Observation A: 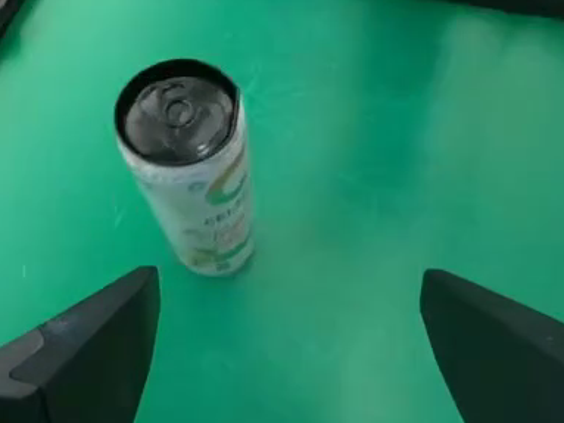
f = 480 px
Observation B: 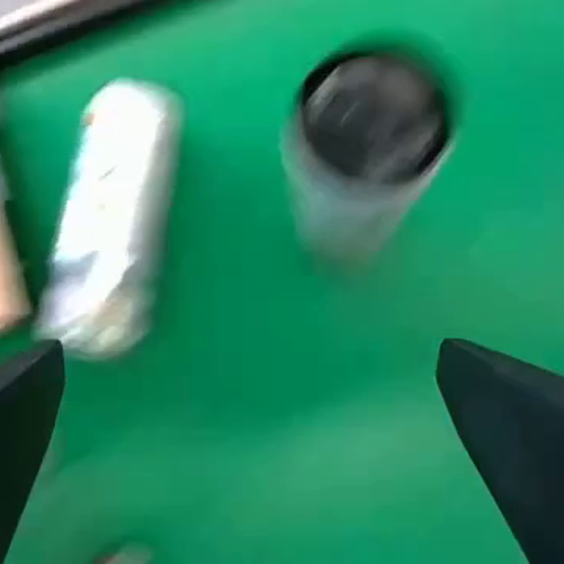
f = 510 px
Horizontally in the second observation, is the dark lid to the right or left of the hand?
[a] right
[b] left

a

